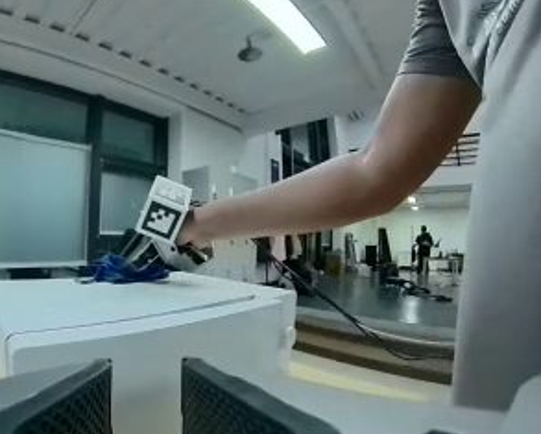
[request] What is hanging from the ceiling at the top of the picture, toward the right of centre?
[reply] It is a long, bright light fixture.
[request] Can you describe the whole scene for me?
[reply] A person in a grey short-sleeved top reaches across a white boxy object, holding a device with a black-and-white square marker over some bunched blue fabric. Behind them is a large room with dark-framed windows on the left, and a distant figure stands on a shiny floor among assorted equipment. The dark textured tips of a gripper show along the bottom edge.
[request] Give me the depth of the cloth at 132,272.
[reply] The cloth at 132,272 appears at a camera distance of 1.5 feet.
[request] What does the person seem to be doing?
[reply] Wiping the white surface with a cloth, it seems.
